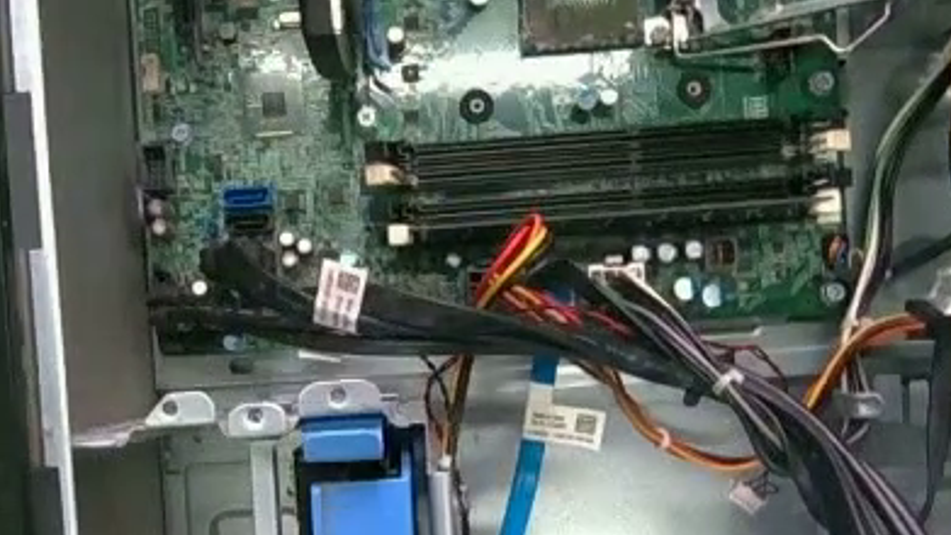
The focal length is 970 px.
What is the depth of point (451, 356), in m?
0.290
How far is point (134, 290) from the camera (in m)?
0.326
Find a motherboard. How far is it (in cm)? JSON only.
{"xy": [400, 1], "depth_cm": 33.8}
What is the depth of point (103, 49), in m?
0.308
